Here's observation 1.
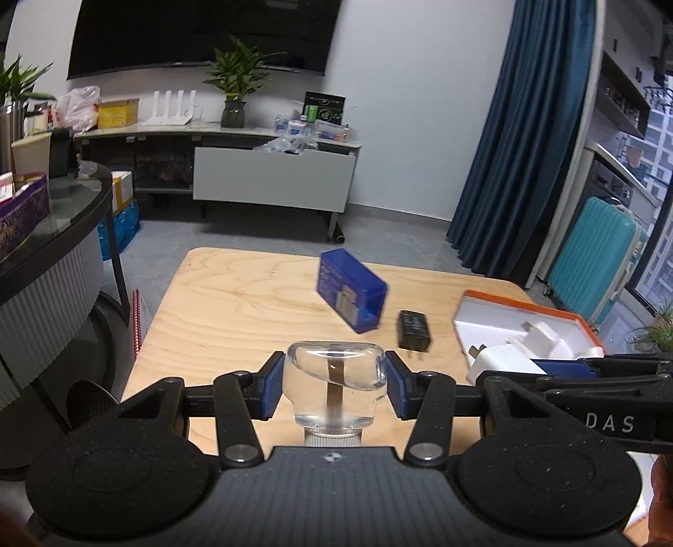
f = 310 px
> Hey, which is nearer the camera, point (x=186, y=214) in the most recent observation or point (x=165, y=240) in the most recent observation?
Looks like point (x=165, y=240) in the most recent observation.
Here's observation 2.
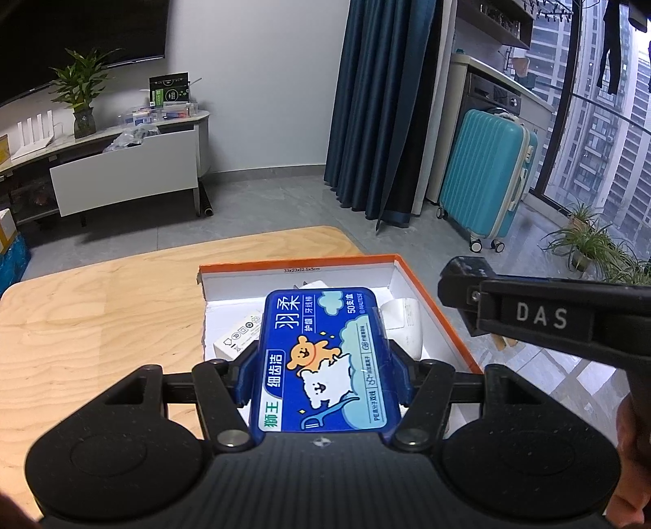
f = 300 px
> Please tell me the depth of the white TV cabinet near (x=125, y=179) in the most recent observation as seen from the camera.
It's about 0.90 m away.
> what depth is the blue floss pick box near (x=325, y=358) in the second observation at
I'd say 0.13 m.
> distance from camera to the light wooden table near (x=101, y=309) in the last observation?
Looks like 0.29 m.
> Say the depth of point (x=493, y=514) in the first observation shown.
0.04 m, roughly.
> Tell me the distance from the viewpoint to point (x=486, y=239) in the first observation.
Approximately 1.37 m.
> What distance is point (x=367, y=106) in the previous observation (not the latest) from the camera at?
1.39 m, roughly.
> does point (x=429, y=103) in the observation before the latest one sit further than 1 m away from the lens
yes
